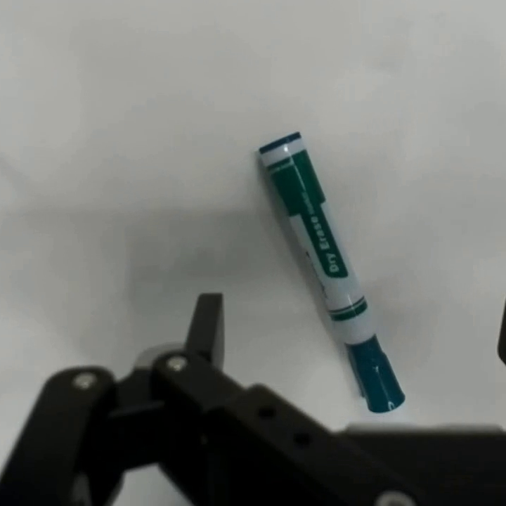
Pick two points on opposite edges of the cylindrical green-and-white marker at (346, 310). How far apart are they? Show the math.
Physical size: about 13.0 cm
Endpoints: (278, 140), (386, 411)
Size in the image = sqrt((386 - 278)^2 + (411 - 140)^2) = 292 px
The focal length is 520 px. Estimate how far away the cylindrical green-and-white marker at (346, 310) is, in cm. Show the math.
Distance from the camera = focal length * physical size / size in the image = 520 * 13.0 / 292 = 23.2 cm
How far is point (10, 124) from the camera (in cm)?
22.9
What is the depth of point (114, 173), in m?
0.234
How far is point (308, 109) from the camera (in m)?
0.233
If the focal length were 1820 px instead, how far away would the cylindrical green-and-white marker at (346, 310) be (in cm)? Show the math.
Distance from the camera = focal length * physical size / size in the image = 1820 * 13.0 / 292 = 81.0 cm
